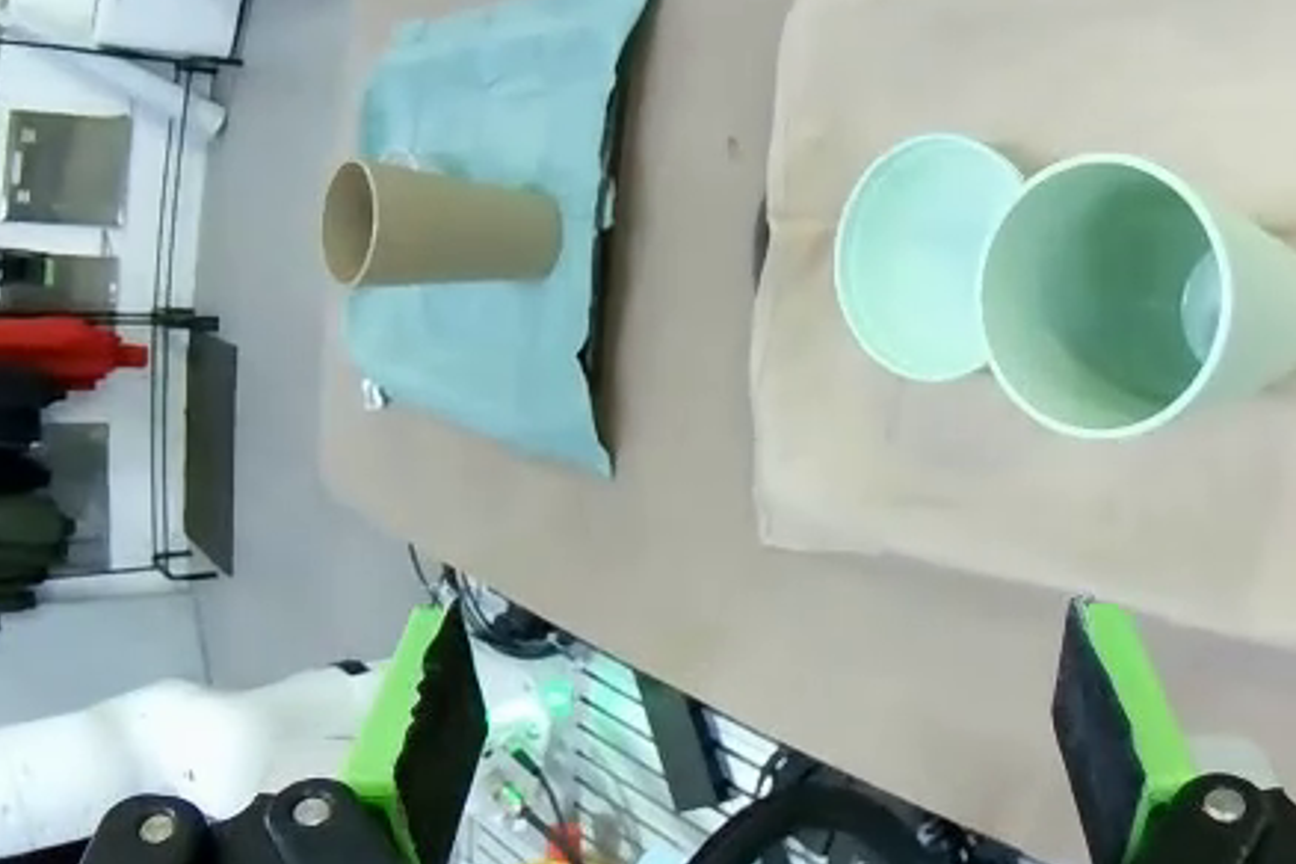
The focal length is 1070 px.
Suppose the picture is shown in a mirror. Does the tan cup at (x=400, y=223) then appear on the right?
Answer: yes
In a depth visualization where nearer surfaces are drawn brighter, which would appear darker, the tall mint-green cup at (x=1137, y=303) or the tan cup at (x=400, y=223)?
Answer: the tan cup
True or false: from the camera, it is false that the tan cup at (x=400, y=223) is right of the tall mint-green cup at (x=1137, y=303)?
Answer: true
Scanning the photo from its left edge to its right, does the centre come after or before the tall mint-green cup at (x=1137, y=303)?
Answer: before
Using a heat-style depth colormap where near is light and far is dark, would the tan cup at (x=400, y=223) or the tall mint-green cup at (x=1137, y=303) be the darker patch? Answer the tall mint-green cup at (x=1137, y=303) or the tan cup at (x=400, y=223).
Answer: the tan cup
